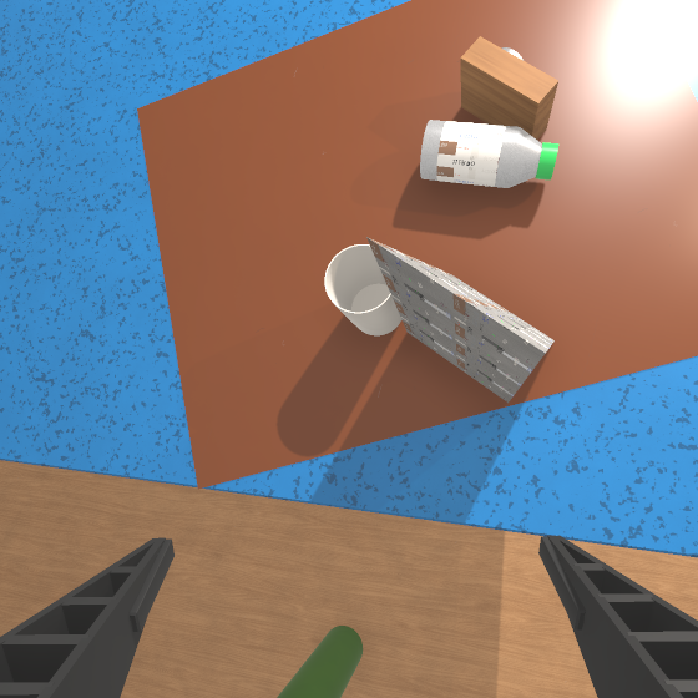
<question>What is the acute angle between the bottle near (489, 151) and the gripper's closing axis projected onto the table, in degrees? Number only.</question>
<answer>14</answer>
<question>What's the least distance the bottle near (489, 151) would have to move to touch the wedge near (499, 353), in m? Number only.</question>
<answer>0.083</answer>
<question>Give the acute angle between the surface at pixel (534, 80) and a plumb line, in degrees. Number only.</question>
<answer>90</answer>
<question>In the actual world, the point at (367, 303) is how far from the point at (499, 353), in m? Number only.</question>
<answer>0.194</answer>
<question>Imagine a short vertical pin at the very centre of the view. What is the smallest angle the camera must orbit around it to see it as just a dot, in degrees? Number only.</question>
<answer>17</answer>
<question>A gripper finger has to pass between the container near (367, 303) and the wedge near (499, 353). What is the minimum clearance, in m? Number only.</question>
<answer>0.007</answer>
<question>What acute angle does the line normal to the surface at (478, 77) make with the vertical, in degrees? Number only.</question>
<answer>90</answer>
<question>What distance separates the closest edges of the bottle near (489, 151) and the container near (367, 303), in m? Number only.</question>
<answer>0.100</answer>
